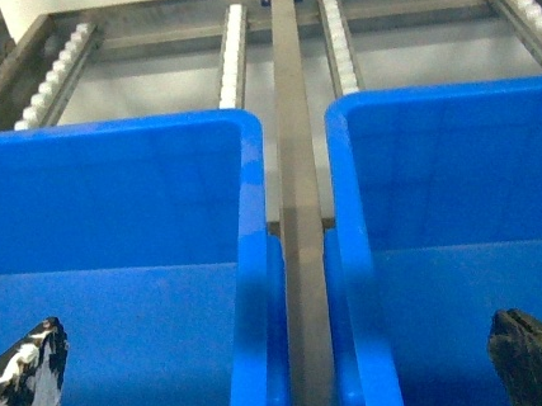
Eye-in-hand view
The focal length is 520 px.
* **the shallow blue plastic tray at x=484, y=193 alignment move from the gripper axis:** Right by 18 centimeters, down by 12 centimeters
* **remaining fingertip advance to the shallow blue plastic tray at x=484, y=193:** 28 centimeters
